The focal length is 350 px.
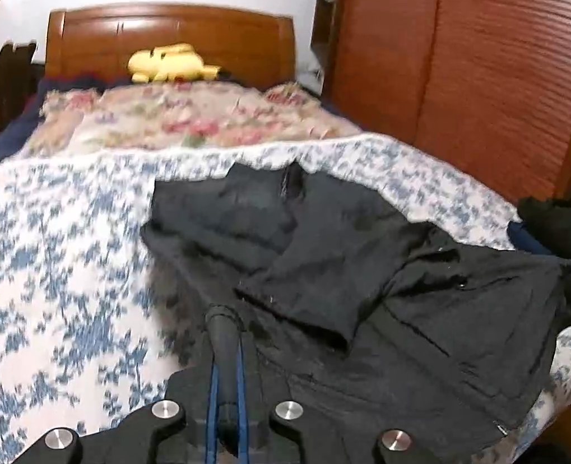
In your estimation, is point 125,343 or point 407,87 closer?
point 125,343

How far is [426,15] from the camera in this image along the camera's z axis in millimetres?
1084

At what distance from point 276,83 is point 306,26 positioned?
0.505 metres

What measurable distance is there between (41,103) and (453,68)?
5.397 feet

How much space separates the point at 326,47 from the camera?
73.21 inches

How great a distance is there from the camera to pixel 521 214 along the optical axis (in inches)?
25.05

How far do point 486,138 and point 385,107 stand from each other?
0.541 metres

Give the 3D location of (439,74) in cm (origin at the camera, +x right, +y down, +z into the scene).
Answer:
(59.0, -58.4, 110.3)

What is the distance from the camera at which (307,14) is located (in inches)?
75.01

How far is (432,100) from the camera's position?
3.803 ft

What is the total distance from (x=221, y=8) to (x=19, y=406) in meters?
2.053

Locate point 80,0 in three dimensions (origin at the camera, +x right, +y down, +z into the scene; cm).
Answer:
(-104.0, -131.9, 134.2)

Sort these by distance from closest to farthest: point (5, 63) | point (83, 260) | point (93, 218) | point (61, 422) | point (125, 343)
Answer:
1. point (61, 422)
2. point (125, 343)
3. point (83, 260)
4. point (93, 218)
5. point (5, 63)

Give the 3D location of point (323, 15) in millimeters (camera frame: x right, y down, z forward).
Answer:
(286, -1335, 1837)

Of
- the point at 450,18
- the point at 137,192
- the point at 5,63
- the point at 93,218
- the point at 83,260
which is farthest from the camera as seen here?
the point at 450,18

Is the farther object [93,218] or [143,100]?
[143,100]

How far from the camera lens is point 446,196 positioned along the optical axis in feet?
2.627

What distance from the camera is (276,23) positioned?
182.4 cm

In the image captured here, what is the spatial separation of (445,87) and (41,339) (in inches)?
52.41

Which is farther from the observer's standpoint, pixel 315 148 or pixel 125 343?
pixel 315 148

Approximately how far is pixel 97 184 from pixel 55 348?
41.4 centimetres

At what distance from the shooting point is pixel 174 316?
1.168ft

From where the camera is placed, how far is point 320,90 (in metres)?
1.959
